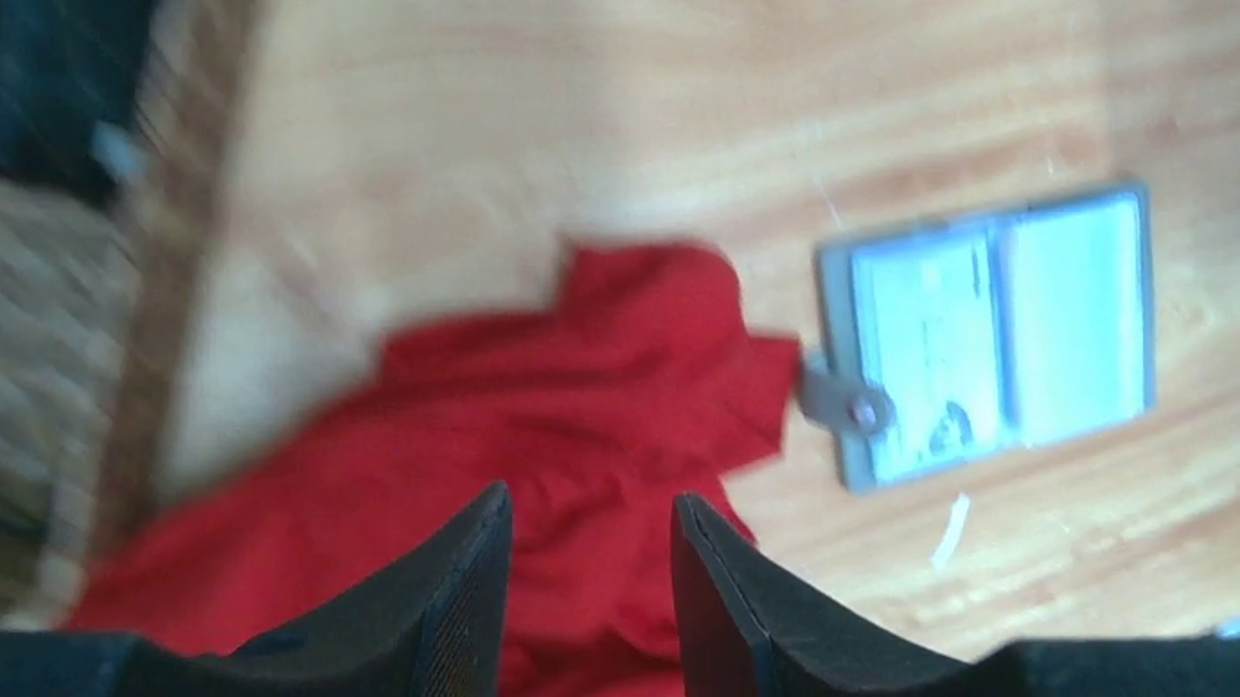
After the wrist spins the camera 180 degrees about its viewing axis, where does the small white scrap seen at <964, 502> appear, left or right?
Left
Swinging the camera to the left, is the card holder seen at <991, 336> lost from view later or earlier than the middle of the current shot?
Earlier
